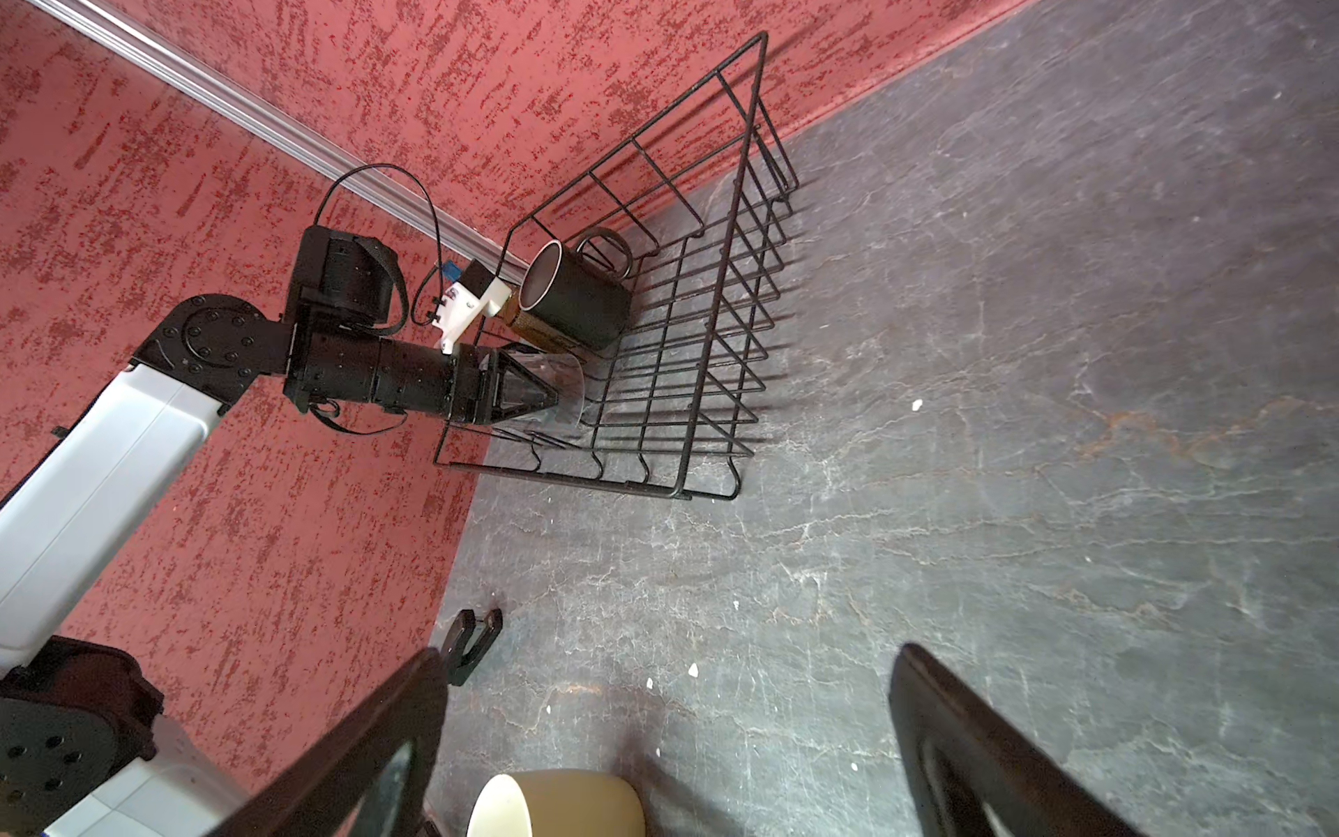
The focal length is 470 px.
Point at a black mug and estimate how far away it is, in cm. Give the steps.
Pixel: (574, 294)
Endpoints: (539, 254), (630, 307)
Size in pixels = √((630 − 539)² + (307 − 254)²) = 105 px
Physical size ≈ 11.3 cm
Depth = focal length × physical size ÷ size in pixels = 470 × 11.3 ÷ 105 = 50.6 cm
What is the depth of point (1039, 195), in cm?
29.2
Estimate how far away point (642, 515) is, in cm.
45.8
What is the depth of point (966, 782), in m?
0.074
